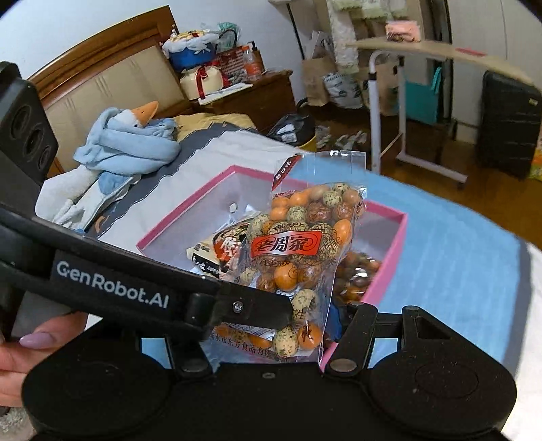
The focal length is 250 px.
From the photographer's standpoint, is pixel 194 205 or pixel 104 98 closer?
pixel 194 205

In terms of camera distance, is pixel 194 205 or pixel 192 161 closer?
pixel 194 205

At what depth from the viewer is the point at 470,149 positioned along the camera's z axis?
1.071 meters

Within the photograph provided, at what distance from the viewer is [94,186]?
68.3 centimetres

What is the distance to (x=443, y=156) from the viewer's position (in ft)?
3.585

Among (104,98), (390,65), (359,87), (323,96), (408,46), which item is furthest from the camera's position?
(323,96)

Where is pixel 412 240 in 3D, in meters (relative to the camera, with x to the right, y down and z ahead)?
(0.215, 0.007, 0.335)

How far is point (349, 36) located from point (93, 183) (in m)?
1.238

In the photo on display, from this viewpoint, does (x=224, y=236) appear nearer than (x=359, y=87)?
Yes

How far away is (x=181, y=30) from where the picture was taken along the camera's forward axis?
900mm

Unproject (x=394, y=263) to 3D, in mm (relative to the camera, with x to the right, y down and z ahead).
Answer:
(139, 30, 254)

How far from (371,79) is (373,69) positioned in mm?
39

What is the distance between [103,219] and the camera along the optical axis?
64.5 cm

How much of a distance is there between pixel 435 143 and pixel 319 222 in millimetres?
1424

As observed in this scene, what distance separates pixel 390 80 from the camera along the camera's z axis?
1029mm

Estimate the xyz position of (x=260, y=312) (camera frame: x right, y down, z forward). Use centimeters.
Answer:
(-0.3, 3.5, 11.2)

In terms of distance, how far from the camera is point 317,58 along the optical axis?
49.66 inches

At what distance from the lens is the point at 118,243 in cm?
53.8

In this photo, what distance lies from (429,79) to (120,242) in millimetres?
1717

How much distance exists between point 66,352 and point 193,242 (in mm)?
356

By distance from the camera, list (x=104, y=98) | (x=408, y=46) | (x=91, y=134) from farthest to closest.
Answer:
(x=104, y=98), (x=91, y=134), (x=408, y=46)

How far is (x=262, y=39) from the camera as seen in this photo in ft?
3.920

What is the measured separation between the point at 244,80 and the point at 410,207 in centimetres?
94.4
